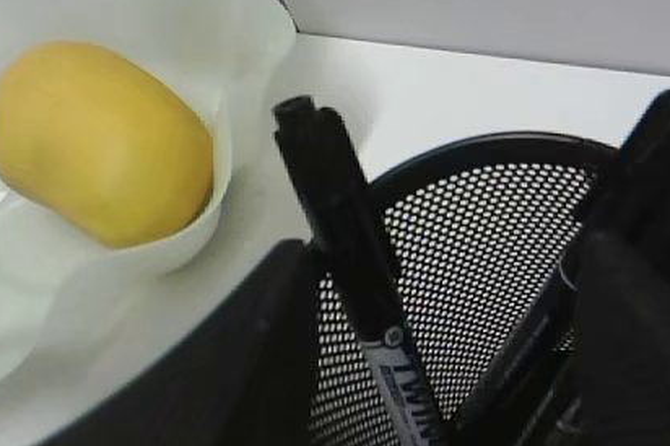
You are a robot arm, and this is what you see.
<question>How far should you strafe to line up with the black pen located at (x=358, y=262) (centimetres)?</question>
<answer>1.3 left</answer>
<question>How far should the end effector advance along its axis to be level with the holder located at (x=485, y=214) (centimetres)? Digits only.</question>
<answer>4.4</answer>
